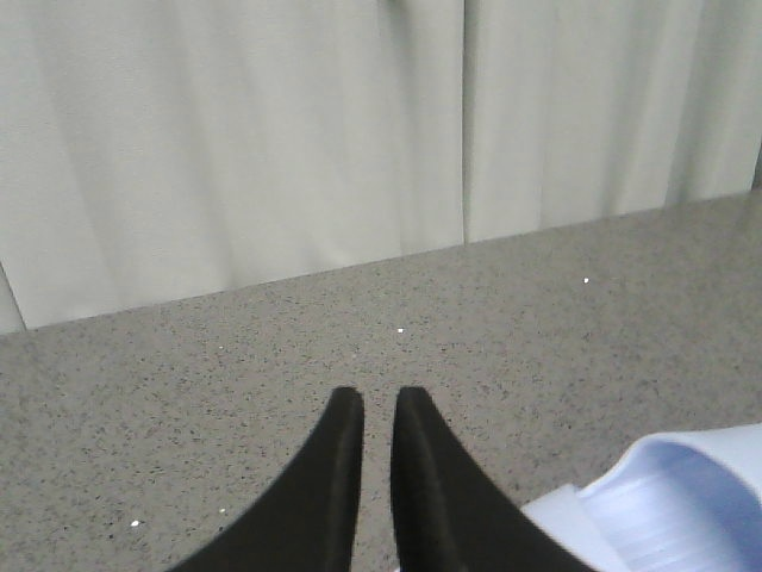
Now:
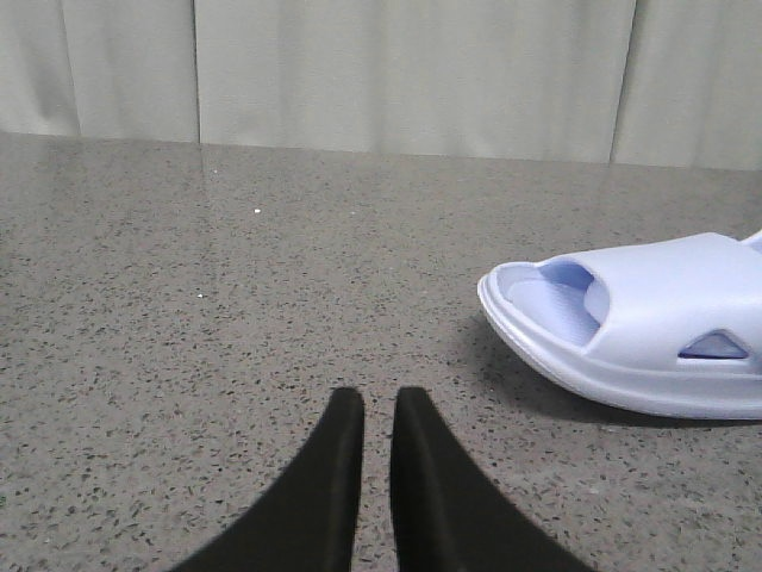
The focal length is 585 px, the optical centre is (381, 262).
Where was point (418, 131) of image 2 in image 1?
[269, 254]
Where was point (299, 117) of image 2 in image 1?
[132, 272]
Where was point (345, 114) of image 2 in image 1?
[185, 257]
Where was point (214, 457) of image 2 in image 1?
out of view
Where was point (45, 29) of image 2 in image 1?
out of view
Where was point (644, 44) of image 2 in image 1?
[477, 132]
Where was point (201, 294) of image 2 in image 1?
out of view
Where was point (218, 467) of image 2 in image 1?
out of view
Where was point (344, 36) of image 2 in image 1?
[163, 184]
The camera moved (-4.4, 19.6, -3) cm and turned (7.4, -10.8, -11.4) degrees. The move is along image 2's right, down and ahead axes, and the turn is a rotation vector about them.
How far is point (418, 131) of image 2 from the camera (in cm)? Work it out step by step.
Same point in image 1: (269, 254)
Lens distortion: small
Corrected for the turn = (269, 254) rotated by (-7.4, 10.8, 11.4) degrees = (376, 318)
Disparity in y = 318 - 131 = 187 px
Pixels from centre = 318 - 262 = 56 px
Depth = (focal length · move down - pixels from centre · move ahead) / disparity = (585 · 19.6 - 56 · (-3)) / 187 = (11466 - (-168)) / 187 = 11634 / 187 = 62.2 cm
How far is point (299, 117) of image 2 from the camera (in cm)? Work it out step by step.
Same point in image 1: (132, 272)
Lens distortion: small
Corrected for the turn = (132, 272) rotated by (-7.4, 10.8, 11.4) degrees = (248, 309)
Disparity in y = 309 - 117 = 192 px
Pixels from centre = 309 - 262 = 47 px
Depth = (focal length · move down - pixels from centre · move ahead) / disparity = (585 · 19.6 - 47 · (-3)) / 192 = (11466 - (-141)) / 192 = 11607 / 192 = 60.5 cm
